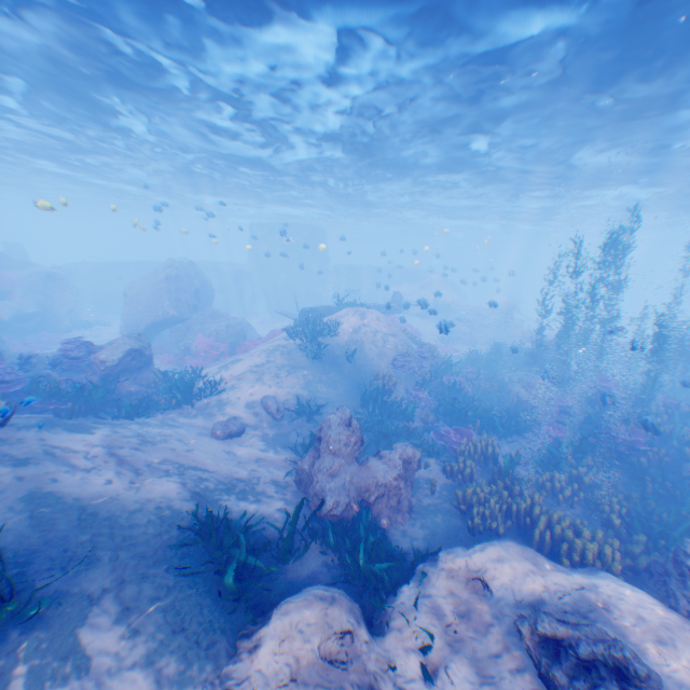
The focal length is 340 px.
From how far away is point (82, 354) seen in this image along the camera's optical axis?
12453 mm

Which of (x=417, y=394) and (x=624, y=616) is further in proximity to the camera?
(x=417, y=394)

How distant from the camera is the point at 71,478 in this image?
6.30 metres

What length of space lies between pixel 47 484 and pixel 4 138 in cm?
2745

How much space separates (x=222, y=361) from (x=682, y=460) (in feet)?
59.5

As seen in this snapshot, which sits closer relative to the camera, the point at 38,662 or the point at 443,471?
the point at 38,662

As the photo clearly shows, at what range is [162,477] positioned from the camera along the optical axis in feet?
24.2

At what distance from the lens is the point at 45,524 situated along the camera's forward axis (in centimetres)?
530

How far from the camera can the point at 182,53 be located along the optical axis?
11828mm

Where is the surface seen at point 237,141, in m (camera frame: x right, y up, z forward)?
(-6.22, 11.78, 20.00)

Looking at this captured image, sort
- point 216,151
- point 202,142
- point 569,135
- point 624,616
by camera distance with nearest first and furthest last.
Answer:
point 624,616
point 569,135
point 202,142
point 216,151

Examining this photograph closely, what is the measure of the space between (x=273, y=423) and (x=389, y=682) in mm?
8601

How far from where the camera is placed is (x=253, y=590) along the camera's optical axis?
567 centimetres

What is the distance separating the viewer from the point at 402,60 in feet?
37.9

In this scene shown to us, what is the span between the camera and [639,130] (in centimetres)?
1572

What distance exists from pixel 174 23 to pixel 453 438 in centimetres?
1538

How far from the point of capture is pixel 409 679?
4.77 metres

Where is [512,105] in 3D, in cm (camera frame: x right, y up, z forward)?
(683, 977, 1405)

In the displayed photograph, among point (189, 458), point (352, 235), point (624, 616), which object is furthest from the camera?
point (352, 235)

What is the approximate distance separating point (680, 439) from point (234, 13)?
62.3 ft

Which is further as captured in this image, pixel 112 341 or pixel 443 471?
pixel 112 341

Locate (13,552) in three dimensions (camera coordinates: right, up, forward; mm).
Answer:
(-4602, -2881, 4789)

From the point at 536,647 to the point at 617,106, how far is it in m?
18.2
